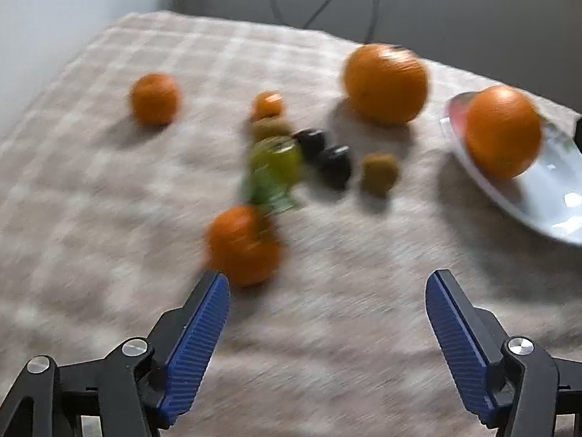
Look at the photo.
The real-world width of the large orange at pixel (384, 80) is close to 68 mm.
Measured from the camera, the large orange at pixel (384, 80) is 256 mm away.
